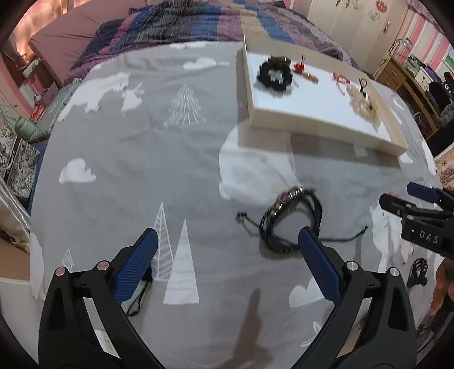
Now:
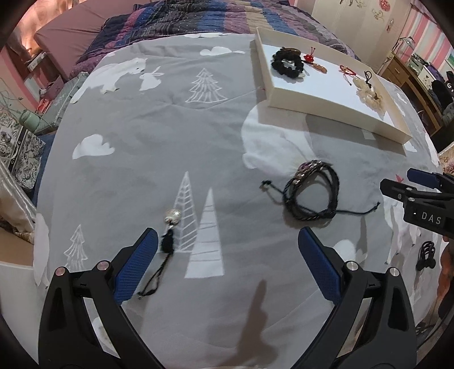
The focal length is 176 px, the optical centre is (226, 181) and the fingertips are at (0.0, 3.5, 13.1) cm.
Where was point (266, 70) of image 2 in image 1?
[249, 86]
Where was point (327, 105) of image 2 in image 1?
[313, 124]
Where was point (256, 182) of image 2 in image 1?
[232, 213]
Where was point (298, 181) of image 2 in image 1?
[275, 212]
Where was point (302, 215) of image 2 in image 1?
[279, 247]
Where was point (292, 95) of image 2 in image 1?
[274, 116]
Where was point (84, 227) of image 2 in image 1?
[73, 251]
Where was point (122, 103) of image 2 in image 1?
[104, 124]
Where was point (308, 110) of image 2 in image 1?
[293, 129]
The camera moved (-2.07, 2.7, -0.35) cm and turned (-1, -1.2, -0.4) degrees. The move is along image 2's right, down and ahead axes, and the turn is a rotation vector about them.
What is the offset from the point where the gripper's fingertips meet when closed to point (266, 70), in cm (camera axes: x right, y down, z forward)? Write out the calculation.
In image 1: (249, 86)
Lens distortion: too large to triangulate
Depth by eye ≈ 20.5 cm
Right of the camera ≈ 5.5 cm
Down from the camera ≈ -15.4 cm
From the fingertips = (right, down, depth) - fingertips = (5.5, -15.4, 20.5) - (0.0, 3.5, 13.1) = (5.5, -18.9, 7.4) cm
Would the fingertips close on that exact spot? no
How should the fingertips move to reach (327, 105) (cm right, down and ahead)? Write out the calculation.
In image 1: (313, 124)
Lens distortion: too large to triangulate
Depth by eye ≈ 18.8 cm
Right of the camera ≈ 13.2 cm
Down from the camera ≈ -10.0 cm
From the fingertips = (right, down, depth) - fingertips = (13.2, -10.0, 18.8) - (0.0, 3.5, 13.1) = (13.2, -13.5, 5.7) cm
Would the fingertips close on that exact spot? no
